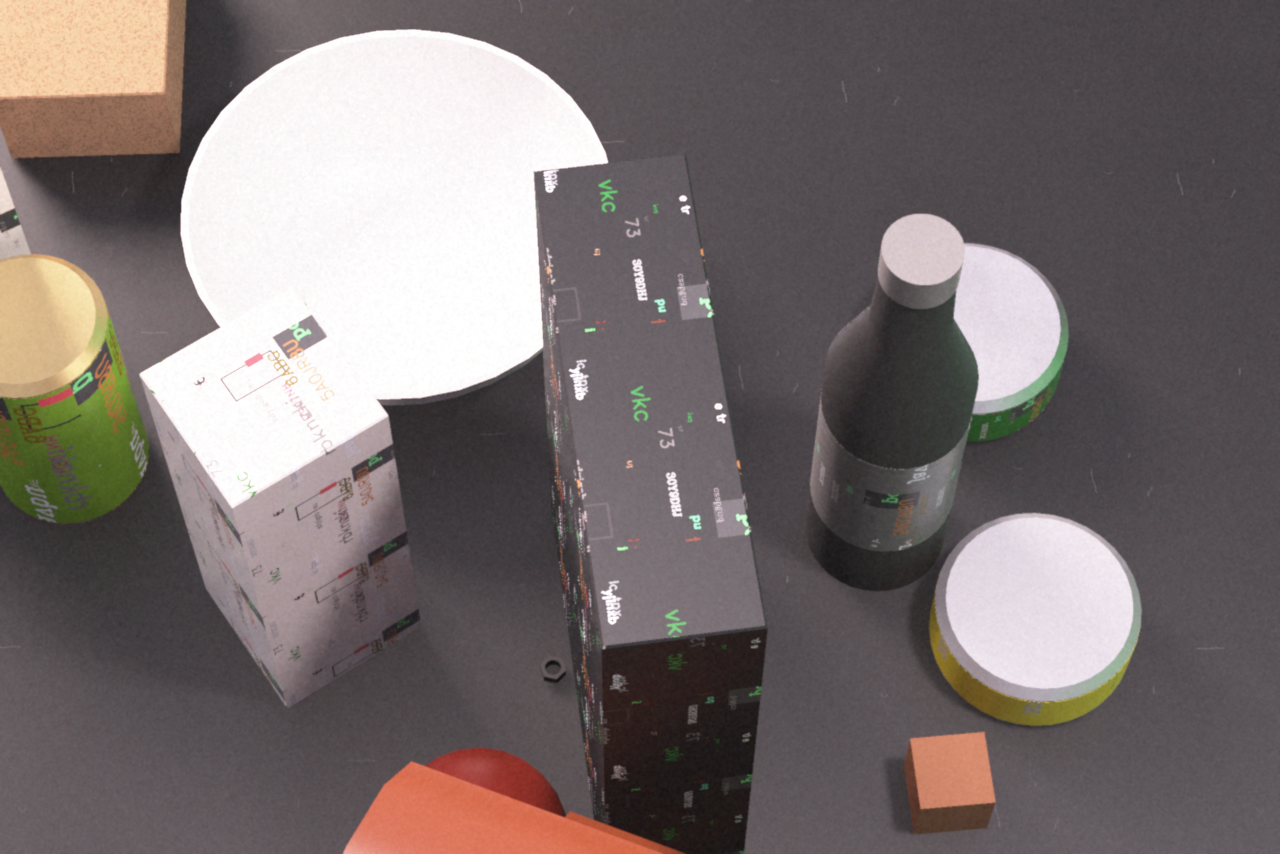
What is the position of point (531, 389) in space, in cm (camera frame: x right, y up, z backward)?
(-4.8, 1.7, -128.0)

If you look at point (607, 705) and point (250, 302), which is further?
point (250, 302)

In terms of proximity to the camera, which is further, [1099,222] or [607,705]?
[1099,222]

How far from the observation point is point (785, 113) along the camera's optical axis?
134.8 cm

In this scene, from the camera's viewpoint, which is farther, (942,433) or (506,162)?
(506,162)

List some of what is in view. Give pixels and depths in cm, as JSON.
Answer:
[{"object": "can", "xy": [64, 396], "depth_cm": 115.2}]

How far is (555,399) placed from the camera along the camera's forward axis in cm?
105.9

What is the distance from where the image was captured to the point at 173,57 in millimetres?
1325

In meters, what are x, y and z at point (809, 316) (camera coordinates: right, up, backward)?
(0.076, 0.049, -1.297)

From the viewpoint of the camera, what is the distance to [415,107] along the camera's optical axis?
131.7cm

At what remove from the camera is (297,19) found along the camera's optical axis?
137.2 cm

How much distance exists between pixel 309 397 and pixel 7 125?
1.064 feet

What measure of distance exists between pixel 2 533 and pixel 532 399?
23.6 centimetres

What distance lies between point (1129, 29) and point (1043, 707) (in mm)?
361

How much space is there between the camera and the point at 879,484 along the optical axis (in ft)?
3.761

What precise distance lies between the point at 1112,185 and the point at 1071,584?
22.3 centimetres

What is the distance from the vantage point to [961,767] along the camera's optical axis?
3.826 feet

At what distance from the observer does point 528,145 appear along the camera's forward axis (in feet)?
4.282
